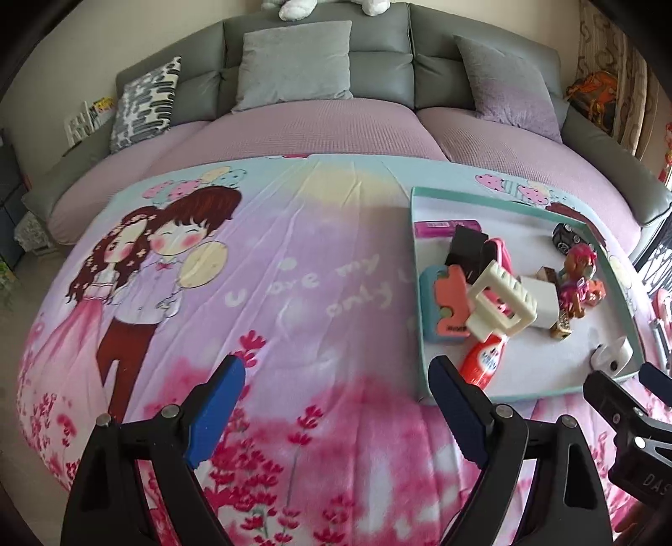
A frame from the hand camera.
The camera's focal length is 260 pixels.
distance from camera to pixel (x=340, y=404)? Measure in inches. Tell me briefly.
Approximately 6.7 inches.

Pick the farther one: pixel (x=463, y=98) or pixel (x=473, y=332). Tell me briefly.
I think pixel (x=463, y=98).

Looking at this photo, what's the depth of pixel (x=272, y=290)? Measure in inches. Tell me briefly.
Somewhere near 9.2 inches.

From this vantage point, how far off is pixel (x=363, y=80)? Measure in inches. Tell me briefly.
Somewhere near 27.2 inches.

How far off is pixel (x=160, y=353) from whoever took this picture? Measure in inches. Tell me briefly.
The camera is 7.6 inches from pixel (x=160, y=353).

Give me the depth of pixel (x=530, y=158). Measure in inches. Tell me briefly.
Somewhere near 16.7 inches.

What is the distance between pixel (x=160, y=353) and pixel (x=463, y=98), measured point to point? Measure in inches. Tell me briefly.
About 42.7 inches apart.

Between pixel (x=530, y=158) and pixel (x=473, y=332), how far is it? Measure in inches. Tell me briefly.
Around 22.2 inches, point to point.

